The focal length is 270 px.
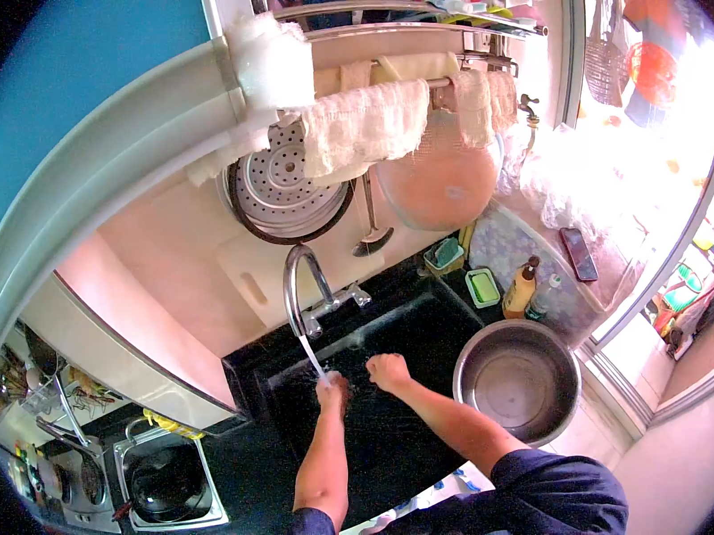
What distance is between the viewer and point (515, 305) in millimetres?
668

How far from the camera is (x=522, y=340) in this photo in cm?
60.4

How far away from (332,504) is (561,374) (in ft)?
2.01

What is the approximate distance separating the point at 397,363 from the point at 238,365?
0.47m

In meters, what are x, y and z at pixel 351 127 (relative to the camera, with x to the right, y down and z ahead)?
(-0.009, -0.186, 0.331)

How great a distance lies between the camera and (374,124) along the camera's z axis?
13.41 inches

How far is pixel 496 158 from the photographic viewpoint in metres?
0.48

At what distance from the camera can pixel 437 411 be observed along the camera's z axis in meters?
0.45

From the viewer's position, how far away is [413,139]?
0.39 meters

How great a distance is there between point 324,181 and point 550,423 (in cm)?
73.3

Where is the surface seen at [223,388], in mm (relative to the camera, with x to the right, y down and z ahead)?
(-359, 321, 616)

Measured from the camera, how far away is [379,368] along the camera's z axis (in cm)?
58.6

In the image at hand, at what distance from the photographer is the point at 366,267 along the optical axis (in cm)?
74.9

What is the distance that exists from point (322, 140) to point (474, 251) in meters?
0.71

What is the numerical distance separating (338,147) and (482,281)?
65.2cm

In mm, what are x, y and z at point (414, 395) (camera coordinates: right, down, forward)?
(113, 254, 494)

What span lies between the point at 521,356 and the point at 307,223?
0.61 m

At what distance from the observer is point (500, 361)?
60.6 centimetres
